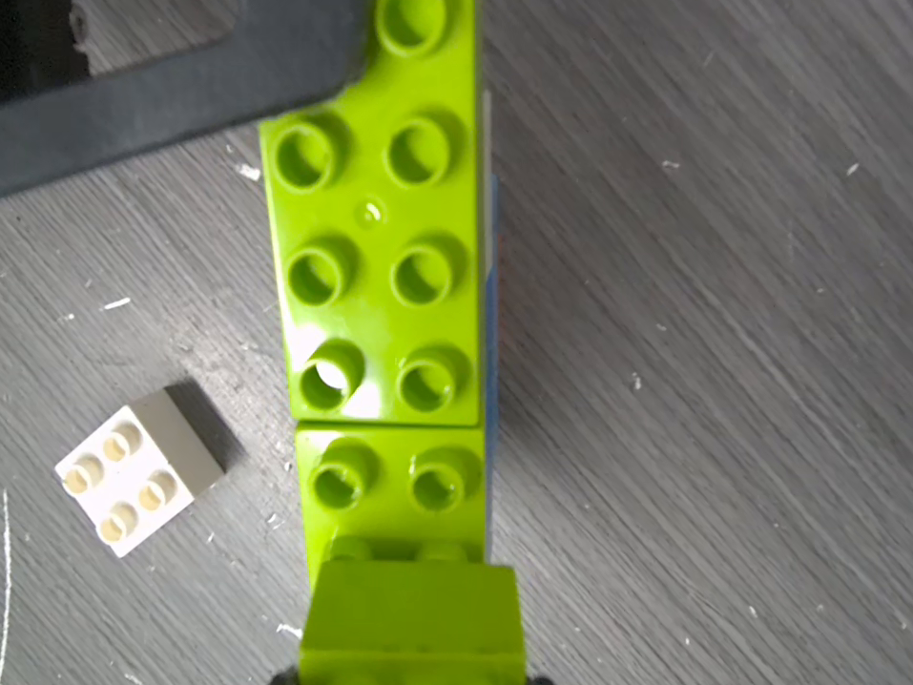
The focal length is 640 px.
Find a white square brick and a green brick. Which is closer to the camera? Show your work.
White square brick: pixel (134, 475), depth ≈ 18.0 cm
Green brick: pixel (375, 165), depth ≈ 8.6 cm
Comparison: 8.6 < 18.0
Closer to the camera: green brick
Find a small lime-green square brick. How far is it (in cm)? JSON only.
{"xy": [413, 638], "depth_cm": 8.7}
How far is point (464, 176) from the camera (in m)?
0.085
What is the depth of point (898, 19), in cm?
14.9
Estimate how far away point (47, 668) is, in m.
0.220
